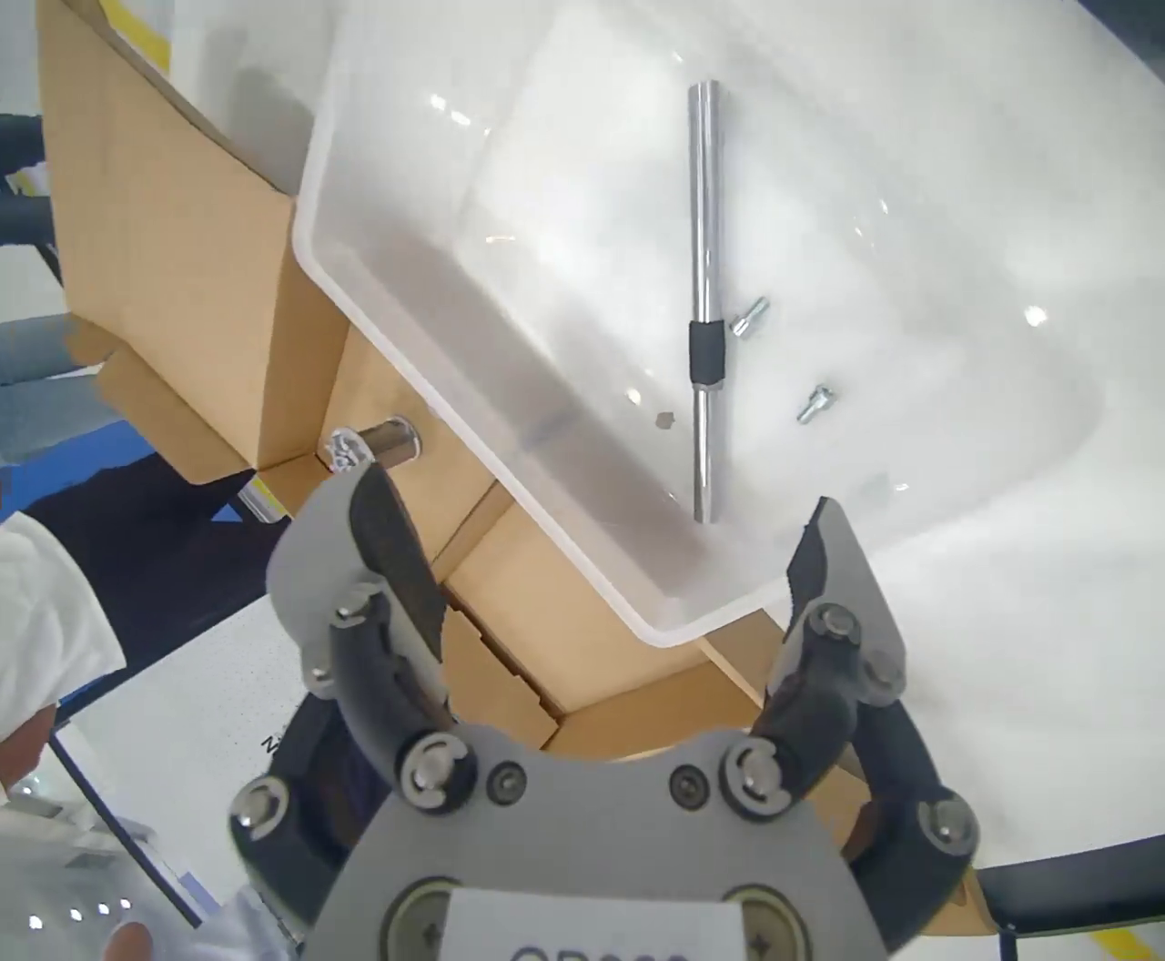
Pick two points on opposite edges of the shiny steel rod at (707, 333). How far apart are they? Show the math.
Actual size ≈ 22.3 cm
Opposite edges: (707, 82), (707, 524)
Size in the image = 524 − 82 = 442 px
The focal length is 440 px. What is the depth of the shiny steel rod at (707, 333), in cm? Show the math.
Distance from the camera = focal length × actual size ÷ size in the image = 440 × 22.3 ÷ 442 = 22.2 cm
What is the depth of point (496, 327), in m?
0.278
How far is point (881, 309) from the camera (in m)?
0.193
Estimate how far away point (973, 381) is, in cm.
18.7
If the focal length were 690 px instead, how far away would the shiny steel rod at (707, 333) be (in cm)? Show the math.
Distance from the camera = focal length × actual size ÷ size in the image = 690 × 22.3 ÷ 442 = 34.8 cm
